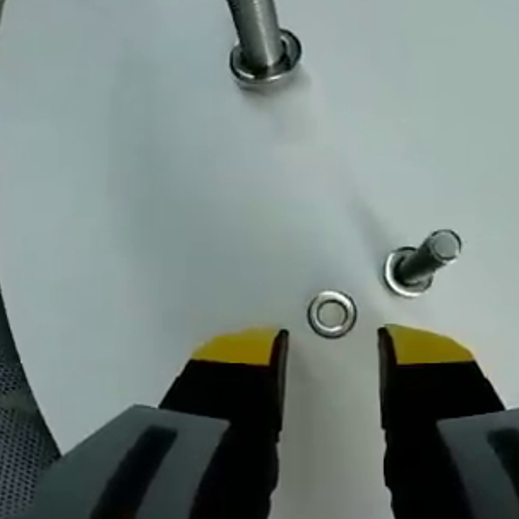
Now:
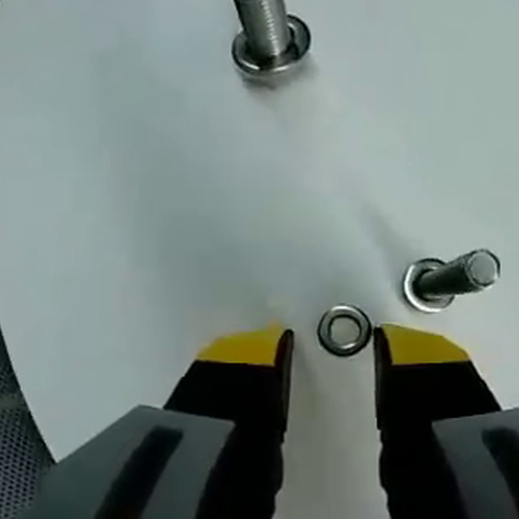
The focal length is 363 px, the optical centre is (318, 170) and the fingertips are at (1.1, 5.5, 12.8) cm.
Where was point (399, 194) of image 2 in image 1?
[382, 189]
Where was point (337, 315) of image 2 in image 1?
[325, 300]
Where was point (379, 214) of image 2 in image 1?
[367, 208]
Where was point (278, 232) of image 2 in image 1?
[272, 226]
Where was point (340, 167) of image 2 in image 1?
[328, 166]
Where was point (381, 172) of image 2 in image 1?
[365, 170]
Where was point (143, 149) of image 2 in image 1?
[146, 150]
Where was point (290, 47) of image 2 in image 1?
[282, 58]
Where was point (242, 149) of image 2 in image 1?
[238, 151]
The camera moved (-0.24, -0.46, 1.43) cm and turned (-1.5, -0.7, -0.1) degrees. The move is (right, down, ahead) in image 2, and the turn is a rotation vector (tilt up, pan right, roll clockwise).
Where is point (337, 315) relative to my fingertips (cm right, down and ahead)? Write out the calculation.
In image 1: (325, 300)
Lens distortion: small
Without the rotation = (325, 300) rotated by (1.5, 0.7, 0.1) degrees = (329, 289)
Shift in y = 289 - 315 = -26 px
Pixels from centre = 289 - 170 = 119 px
Depth = (focal length · move down - pixels from centre · move ahead) / shift = (363 · (-0.46) - 119 · 1.43) / (-26) = (-166.98 - 170.17) / (-26) = -337.15 / (-26) = 13.0 cm
Right of the camera ≈ 0.7 cm
Down from the camera ≈ 5.5 cm
Offset = (right, down, depth) - fingertips = (0.7, 5.5, 13.0) - (1.1, 5.5, 12.8) = (-0.4, 0.0, 0.2) cm
Is that point where the fingertips would close? yes
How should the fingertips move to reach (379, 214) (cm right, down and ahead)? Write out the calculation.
In image 1: (367, 208)
Lens distortion: too large to triangulate
Depth ≈ 13.9 cm
Right of the camera = (x - centre x) · depth / focal length = (379 - 318) · 13.9 / 363 = 2.3 cm
Down from the camera = (y - centre y) · depth / focal length = (214 - 170) · 13.9 / 363 = 1.7 cm
Offset = (right, down, depth) - fingertips = (2.3, 1.7, 13.9) - (1.1, 5.5, 12.8) = (1.2, -3.8, 1.1) cm
Is that point where the fingertips would close? no
